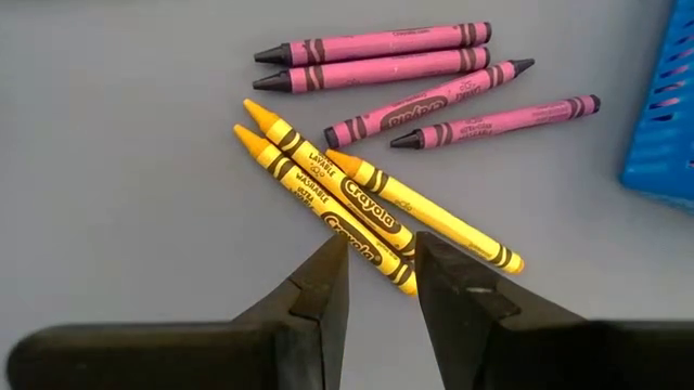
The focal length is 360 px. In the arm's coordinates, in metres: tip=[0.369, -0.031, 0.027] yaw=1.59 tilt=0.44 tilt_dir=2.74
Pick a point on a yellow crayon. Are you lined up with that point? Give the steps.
Yellow crayon: pixel (367, 174)
Going straight down, the gripper lands at: (360, 245)
Gap right in the image ≈ 0.003 m
Gap up in the image ≈ 0.027 m
Image right, in the arm's axes = (cos(yaw), sin(yaw)) = (cos(1.59), sin(1.59)) = (-0.019, 1.000)
Image up, in the arm's axes = (-sin(yaw), cos(yaw)) = (-1.000, -0.019)
Move = gap right × image right + gap up × image up = 0.003 × (-0.019, 1.000) + 0.027 × (-1.000, -0.019) = (-0.027, 0.002) m
Target = tip + move = (0.369, -0.031) + (-0.027, 0.002) = (0.342, -0.029) m
Distance to move = √((-0.027)² + 0.002²) = 0.027 m
Lined up (within 0.02 m)? 0.027 ≥ 0.02, so no
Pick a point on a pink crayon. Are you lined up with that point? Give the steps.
Pink crayon: pixel (468, 86)
Going straight down, the gripper lands at: (360, 245)
Gap right in the image ≈ 0.043 m
Gap up in the image ≈ 0.062 m
Image right, in the arm's axes = (cos(yaw), sin(yaw)) = (cos(1.59), sin(1.59)) = (-0.019, 1.000)
Image up, in the arm's axes = (-sin(yaw), cos(yaw)) = (-1.000, -0.019)
Move = gap right × image right + gap up × image up = 0.043 × (-0.019, 1.000) + 0.062 × (-1.000, -0.019) = (-0.063, 0.042) m
Target = tip + move = (0.369, -0.031) + (-0.063, 0.042) = (0.306, 0.011) m
Distance to move = √((-0.063)² + 0.042²) = 0.076 m
Lined up (within 0.02 m)? 0.076 ≥ 0.02, so no
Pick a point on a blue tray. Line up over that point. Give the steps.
Blue tray: pixel (658, 167)
Going straight down, the gripper lands at: (360, 245)
Gap right in the image ≈ 0.117 m
Gap up in the image ≈ 0.030 m
Image right, in the arm's axes = (cos(yaw), sin(yaw)) = (cos(1.59), sin(1.59)) = (-0.019, 1.000)
Image up, in the arm's axes = (-sin(yaw), cos(yaw)) = (-1.000, -0.019)
Move = gap right × image right + gap up × image up = 0.117 × (-0.019, 1.000) + 0.030 × (-1.000, -0.019) = (-0.032, 0.116) m
Target = tip + move = (0.369, -0.031) + (-0.032, 0.116) = (0.337, 0.085) m
Distance to move = √((-0.032)² + 0.116²) = 0.120 m
Lined up before the move (within 0.02 m)? 0.120 ≥ 0.02, so no
